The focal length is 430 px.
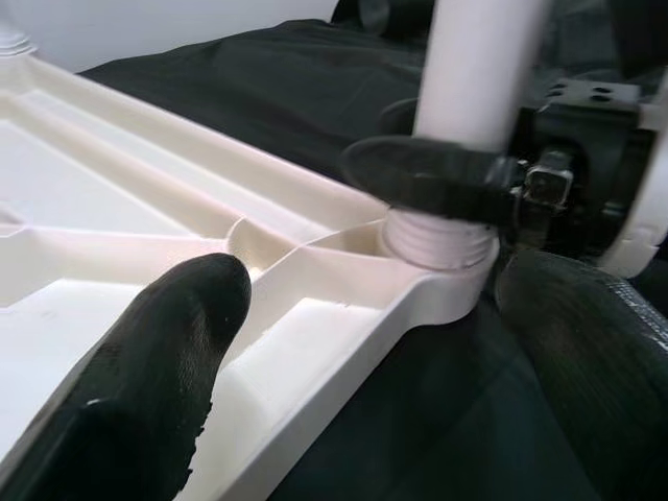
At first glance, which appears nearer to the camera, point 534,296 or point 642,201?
point 534,296

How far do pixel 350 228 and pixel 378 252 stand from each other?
17 mm

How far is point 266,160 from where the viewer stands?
8.39 inches

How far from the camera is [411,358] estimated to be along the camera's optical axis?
174 millimetres

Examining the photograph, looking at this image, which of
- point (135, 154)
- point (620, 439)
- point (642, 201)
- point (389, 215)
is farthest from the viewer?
point (135, 154)

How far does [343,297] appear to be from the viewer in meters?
0.173

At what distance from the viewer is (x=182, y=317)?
7.0 cm

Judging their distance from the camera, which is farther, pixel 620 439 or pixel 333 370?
pixel 333 370

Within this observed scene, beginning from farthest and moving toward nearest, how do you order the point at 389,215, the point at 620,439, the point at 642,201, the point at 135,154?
the point at 135,154
the point at 389,215
the point at 642,201
the point at 620,439

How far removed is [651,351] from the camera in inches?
2.42

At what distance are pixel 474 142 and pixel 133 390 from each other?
4.87 inches

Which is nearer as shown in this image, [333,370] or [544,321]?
[544,321]

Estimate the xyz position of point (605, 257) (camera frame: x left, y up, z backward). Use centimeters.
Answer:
(-8.3, -0.2, -13.4)

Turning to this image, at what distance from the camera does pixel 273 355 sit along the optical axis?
6.04 inches

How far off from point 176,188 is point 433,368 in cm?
15.4

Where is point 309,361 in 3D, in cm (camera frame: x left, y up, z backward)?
(1.2, -4.0, -15.2)

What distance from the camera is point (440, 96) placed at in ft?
0.459

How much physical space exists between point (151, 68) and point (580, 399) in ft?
1.617

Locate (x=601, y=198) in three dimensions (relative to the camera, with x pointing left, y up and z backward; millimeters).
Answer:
(-78, 16, -127)

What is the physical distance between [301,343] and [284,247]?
0.152 feet

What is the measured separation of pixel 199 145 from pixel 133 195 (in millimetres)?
46

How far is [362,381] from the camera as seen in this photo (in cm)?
15.2

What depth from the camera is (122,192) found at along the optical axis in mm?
232
